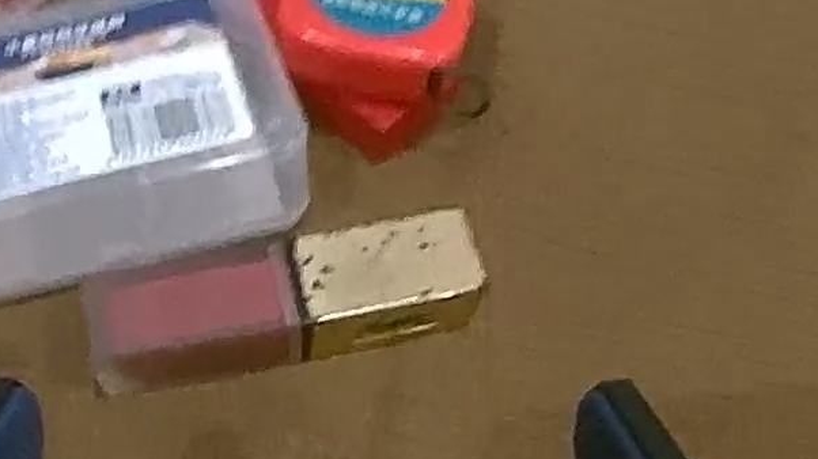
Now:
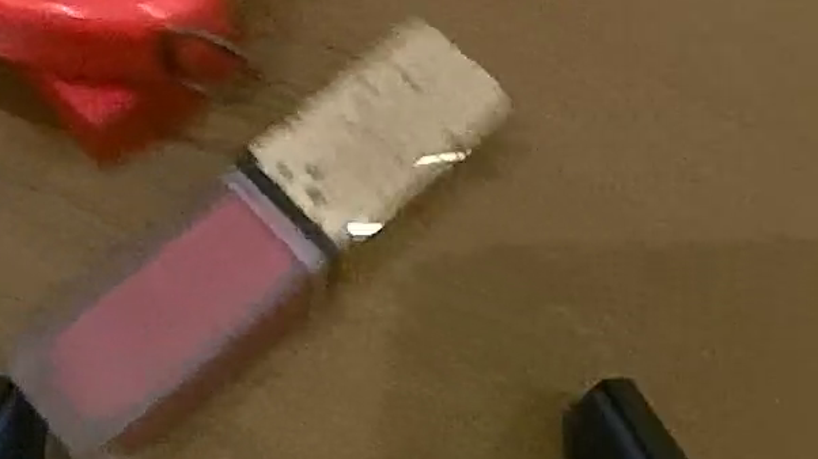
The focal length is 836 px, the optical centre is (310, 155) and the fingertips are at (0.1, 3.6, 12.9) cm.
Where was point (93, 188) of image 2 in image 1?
[364, 176]
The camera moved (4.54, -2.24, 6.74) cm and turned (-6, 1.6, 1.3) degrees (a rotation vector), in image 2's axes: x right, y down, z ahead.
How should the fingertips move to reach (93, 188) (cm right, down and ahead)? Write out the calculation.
Same point in image 1: (364, 176)
Lens distortion: small
Corrected for the turn = (364, 176) rotated by (6, -1.6, -1.3) degrees = (340, 87)
Disparity in x = 340 - 93 = 247 px
Pixels from centre = 340 - 310 = 30 px
Depth = (focal length * move right - pixels from centre * move ahead) / disparity = (836 * 4.54 - 30 * 6.74) / 247 = (3795.44 - 202.2) / 247 = 3593.24 / 247 = 14.5 cm
Right of the camera = (x - centre x) * depth / focal length = (93 - 310) * 14.5 / 836 = -3.8 cm
Down from the camera = (y - centre y) * depth / focal length = (188 - 155) * 14.5 / 836 = 0.6 cm
From the fingertips = (right, down, depth) - fingertips = (-3.8, 0.6, 14.5) - (0.1, 3.6, 12.9) = (-3.9, -3.0, 1.6) cm
Would the fingertips close on that exact spot? no
